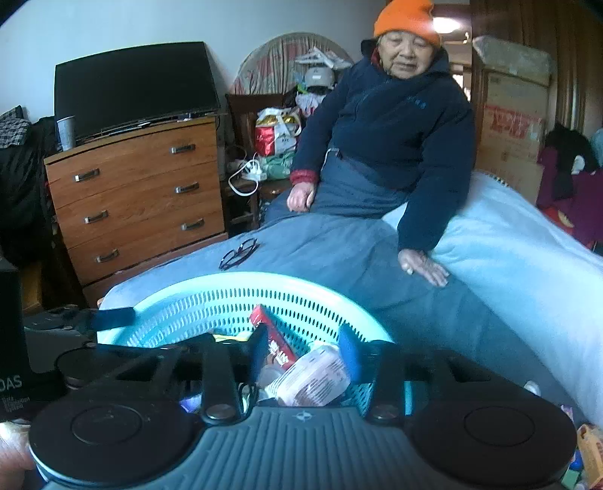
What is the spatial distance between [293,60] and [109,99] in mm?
1261

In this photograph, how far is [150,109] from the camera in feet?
3.46

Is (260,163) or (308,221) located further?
(260,163)

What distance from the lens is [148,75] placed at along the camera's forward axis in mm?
1023

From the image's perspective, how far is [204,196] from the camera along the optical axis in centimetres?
126.6

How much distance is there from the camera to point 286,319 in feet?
1.42

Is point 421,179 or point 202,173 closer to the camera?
point 421,179

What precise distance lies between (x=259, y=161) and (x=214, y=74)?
0.65 meters

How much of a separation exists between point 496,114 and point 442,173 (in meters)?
1.14

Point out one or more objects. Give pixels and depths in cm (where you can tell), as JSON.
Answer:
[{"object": "clear-wrapped packet", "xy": [312, 376]}, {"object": "wooden dresser", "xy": [139, 195], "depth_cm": 104.0}, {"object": "light blue perforated basket", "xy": [226, 280], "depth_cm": 40.9}, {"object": "red box", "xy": [271, 335]}]

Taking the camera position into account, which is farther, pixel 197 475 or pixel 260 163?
pixel 260 163

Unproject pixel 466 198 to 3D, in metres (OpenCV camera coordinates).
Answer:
(0.456, -0.184, 0.688)

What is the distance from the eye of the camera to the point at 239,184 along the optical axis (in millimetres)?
1417

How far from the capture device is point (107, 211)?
96.1 cm

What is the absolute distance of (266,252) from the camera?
0.71 meters

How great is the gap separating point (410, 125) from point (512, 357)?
0.61m

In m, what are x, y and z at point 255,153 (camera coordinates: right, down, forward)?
(-0.297, -0.642, 1.547)

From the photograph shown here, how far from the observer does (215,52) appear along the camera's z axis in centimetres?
126.9
